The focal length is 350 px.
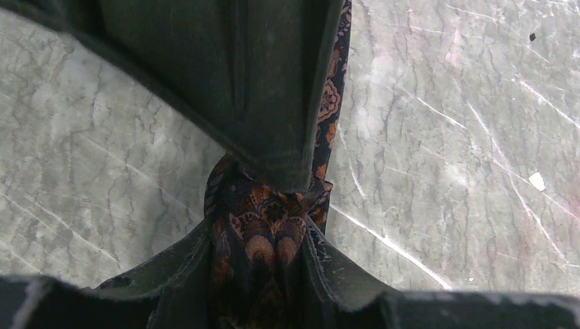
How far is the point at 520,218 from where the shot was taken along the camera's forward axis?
0.608ft

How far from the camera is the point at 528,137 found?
0.654 ft

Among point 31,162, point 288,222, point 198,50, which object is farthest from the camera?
point 31,162

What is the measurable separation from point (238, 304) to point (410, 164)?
0.11 meters

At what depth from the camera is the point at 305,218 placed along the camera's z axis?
12.5cm

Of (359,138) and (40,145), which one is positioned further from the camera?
(359,138)

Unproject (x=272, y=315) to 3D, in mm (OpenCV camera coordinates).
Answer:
(-5, 47, 108)

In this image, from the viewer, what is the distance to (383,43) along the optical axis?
19.4 cm

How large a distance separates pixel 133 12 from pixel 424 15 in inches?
6.79

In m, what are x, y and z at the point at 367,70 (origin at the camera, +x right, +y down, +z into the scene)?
(0.040, -0.049, 0.187)

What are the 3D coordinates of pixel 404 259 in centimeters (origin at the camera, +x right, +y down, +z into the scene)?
(5.4, 4.5, 16.6)

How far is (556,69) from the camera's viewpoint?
21.6cm

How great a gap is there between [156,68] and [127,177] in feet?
0.25

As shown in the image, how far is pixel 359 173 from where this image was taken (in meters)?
0.17

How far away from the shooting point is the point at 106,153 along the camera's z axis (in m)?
0.15

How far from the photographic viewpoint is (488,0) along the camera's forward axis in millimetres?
217

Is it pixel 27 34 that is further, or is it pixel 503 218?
pixel 503 218

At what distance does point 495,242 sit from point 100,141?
194 mm

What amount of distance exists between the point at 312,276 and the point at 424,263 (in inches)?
4.16

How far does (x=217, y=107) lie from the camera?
98mm

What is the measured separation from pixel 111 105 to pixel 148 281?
107 millimetres

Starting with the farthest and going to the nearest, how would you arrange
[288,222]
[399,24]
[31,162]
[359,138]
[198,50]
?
[399,24] → [359,138] → [31,162] → [288,222] → [198,50]

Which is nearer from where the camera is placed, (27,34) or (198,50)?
(198,50)
